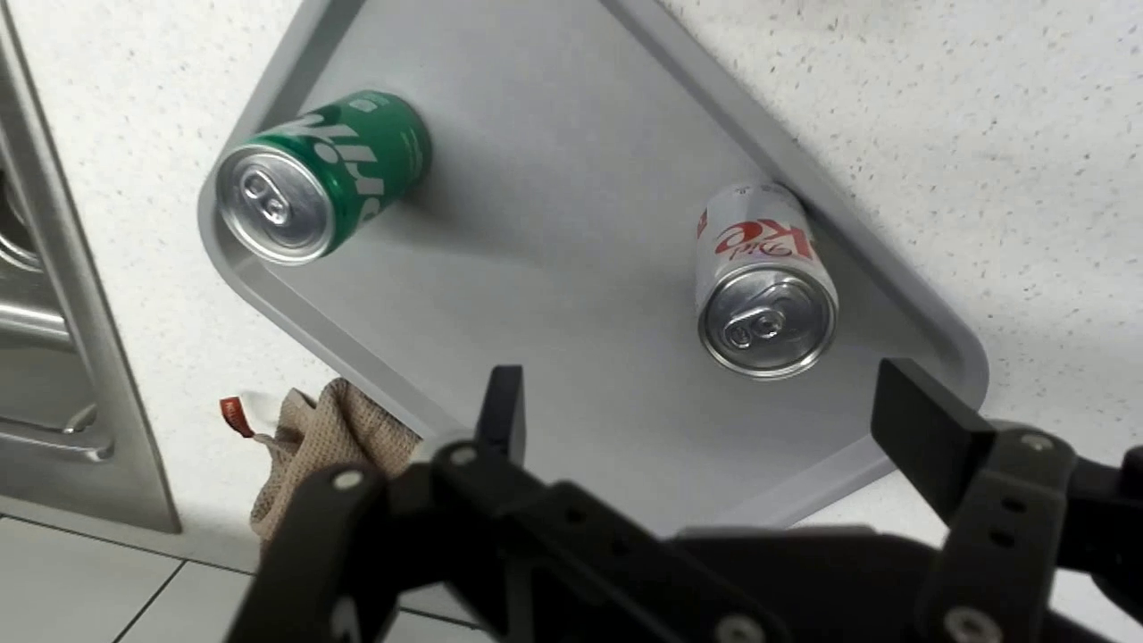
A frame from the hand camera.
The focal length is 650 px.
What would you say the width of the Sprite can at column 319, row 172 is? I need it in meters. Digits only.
0.051

